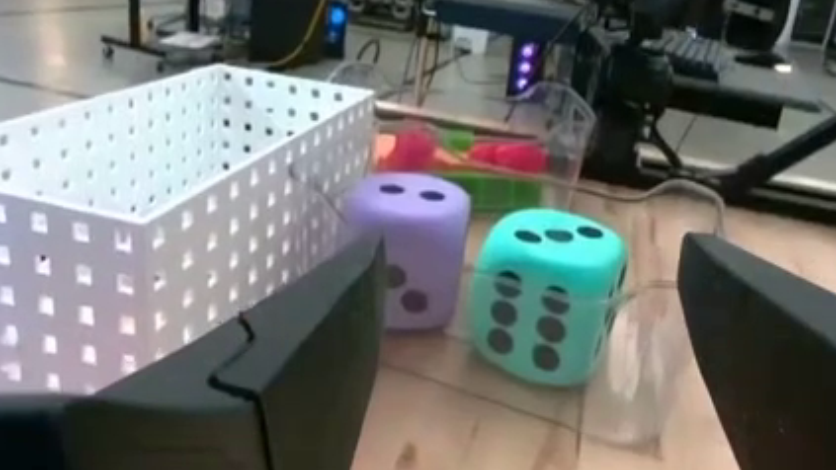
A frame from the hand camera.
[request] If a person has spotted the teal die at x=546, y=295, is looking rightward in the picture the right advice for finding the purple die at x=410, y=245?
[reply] no
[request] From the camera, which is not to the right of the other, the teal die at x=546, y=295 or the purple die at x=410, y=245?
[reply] the purple die
